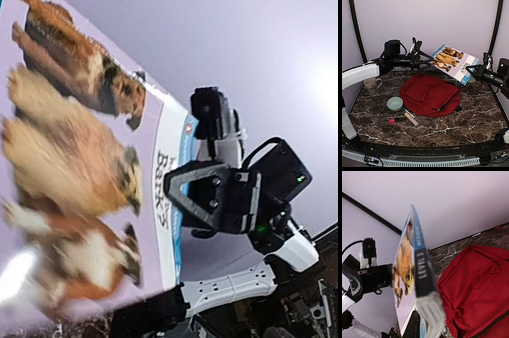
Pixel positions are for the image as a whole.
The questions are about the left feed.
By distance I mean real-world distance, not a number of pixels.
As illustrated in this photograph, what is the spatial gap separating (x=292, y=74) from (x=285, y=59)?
34 mm

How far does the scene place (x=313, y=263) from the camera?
1.804 ft

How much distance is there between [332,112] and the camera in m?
0.650

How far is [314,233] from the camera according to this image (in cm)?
77.7

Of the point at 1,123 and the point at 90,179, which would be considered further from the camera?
the point at 90,179

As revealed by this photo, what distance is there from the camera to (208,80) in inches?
24.87

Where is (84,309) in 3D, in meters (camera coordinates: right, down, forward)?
(-0.043, 0.073, 0.150)

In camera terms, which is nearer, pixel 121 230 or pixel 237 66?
pixel 121 230

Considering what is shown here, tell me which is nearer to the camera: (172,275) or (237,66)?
(172,275)

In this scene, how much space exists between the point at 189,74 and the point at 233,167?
368 mm

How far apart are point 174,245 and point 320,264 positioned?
0.435 meters

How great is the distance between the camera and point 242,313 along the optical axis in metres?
3.188

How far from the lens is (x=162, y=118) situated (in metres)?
0.243

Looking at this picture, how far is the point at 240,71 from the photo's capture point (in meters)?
0.623

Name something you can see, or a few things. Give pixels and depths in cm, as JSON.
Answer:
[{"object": "cover", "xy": [56, 165], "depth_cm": 14.8}]

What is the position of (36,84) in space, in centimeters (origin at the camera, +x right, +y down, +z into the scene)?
(-6.1, -4.0, 13.6)

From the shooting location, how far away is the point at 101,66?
7.08 inches

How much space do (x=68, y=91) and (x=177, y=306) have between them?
50.0 centimetres
